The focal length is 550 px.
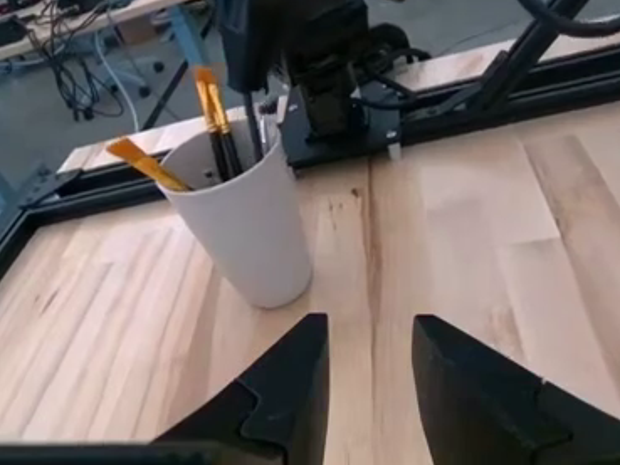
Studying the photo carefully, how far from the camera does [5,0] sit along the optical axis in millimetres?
2399

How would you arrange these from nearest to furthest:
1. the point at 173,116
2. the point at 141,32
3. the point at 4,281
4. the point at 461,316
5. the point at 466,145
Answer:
1. the point at 461,316
2. the point at 466,145
3. the point at 4,281
4. the point at 173,116
5. the point at 141,32

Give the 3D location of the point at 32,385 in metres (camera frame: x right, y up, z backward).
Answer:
(-0.216, -0.119, -0.424)

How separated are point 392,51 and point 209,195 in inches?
15.71

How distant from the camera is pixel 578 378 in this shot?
29.4 centimetres

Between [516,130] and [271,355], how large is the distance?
46.7 cm

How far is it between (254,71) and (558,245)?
0.775ft

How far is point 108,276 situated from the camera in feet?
1.664

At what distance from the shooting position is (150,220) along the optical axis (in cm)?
56.3

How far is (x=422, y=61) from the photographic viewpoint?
25.76 inches

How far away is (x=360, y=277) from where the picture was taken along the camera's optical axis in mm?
406

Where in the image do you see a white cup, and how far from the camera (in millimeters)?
(254,219), 350 millimeters

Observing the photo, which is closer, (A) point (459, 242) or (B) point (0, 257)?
(A) point (459, 242)

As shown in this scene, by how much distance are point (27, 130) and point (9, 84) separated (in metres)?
1.313

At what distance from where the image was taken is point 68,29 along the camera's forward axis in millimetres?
1796

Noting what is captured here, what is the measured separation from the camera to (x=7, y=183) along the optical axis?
106.25 inches

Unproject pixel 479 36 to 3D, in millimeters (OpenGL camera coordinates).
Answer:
(851, 984, -2721)

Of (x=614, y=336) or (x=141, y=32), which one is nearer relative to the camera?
(x=614, y=336)
